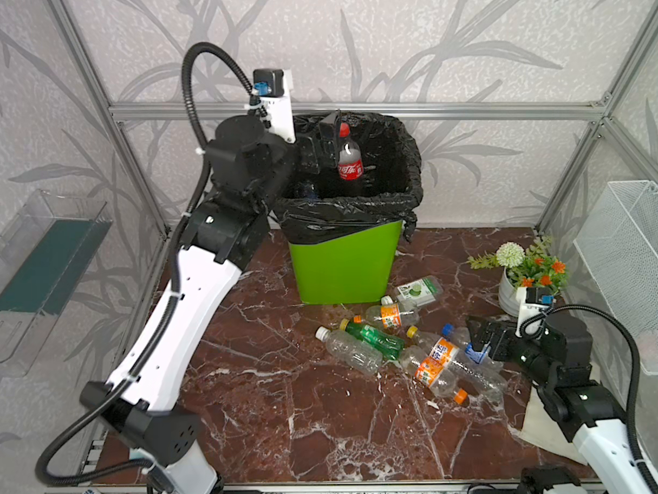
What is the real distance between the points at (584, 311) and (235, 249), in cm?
102.3
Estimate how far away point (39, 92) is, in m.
0.772
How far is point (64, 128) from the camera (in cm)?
84.6
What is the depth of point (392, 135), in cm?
94.1
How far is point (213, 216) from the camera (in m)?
0.478
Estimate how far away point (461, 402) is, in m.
0.869
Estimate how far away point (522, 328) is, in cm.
69.2
